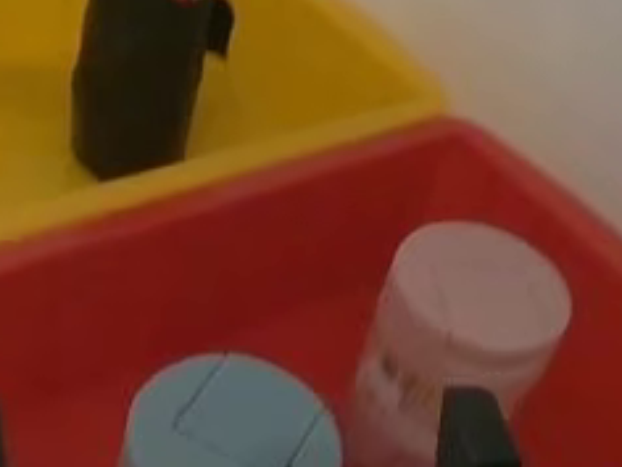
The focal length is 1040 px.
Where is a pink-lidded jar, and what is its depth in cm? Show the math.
Location: (473, 312)
Edges: (371, 327), (517, 401)
Size in the image = sqrt((517 - 371)^2 + (401 - 327)^2) = 164 px
Actual size: about 4.3 cm
Distance from the camera = focal length * actual size / size in the image = 1040 * 4.3 / 164 = 27.3 cm
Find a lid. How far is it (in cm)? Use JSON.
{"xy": [230, 447], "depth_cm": 23.1}
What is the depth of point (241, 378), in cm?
24.5
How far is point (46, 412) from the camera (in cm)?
32.7
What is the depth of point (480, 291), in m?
0.279
